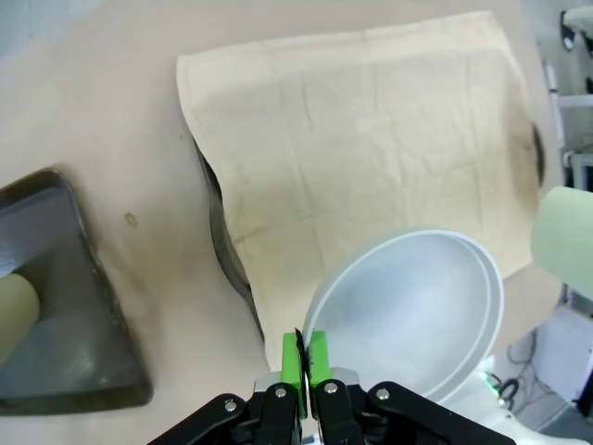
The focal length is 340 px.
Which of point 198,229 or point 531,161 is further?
point 531,161

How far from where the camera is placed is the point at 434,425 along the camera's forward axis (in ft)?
0.251

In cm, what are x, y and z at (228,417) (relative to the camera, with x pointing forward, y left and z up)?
(8.9, 2.0, -5.7)

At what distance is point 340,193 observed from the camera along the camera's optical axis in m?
0.339

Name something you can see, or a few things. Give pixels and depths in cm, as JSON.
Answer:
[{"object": "bowl", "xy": [417, 316], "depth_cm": 17.0}, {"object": "mat", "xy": [371, 139], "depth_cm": 33.4}]

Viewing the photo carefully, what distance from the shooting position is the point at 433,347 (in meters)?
0.172

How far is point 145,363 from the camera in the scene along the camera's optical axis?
1.152 ft

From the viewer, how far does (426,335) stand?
172mm

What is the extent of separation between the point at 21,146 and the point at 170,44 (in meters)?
0.200

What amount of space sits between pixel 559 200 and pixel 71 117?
1.445ft

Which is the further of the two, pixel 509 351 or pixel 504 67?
pixel 509 351

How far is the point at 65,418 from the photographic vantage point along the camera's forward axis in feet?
1.144

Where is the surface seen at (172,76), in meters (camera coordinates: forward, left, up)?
(0.296, 0.122, 0.151)

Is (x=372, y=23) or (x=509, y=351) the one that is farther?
(x=509, y=351)

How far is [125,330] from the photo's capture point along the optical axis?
0.331 meters

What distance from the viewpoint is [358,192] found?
1.123 ft

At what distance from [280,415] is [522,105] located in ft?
1.454

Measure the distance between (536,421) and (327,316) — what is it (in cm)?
321.9
